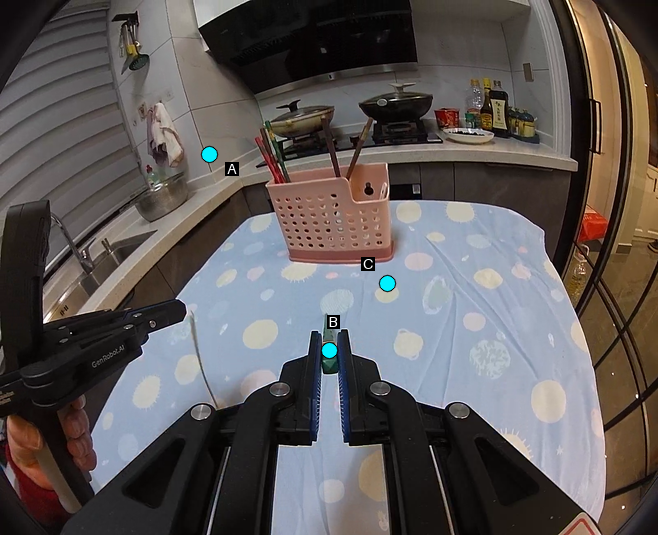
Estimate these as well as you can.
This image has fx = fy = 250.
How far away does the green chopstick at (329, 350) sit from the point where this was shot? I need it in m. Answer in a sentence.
From where the picture was taken, the green chopstick at (329, 350) is about 0.122 m away.
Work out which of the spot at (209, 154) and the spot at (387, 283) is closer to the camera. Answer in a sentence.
For the spot at (209, 154) versus the spot at (387, 283), closer to the camera is the spot at (387, 283).
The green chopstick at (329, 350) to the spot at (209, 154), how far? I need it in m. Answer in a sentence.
The Euclidean distance from the green chopstick at (329, 350) to the spot at (209, 154) measures 1.101 m.
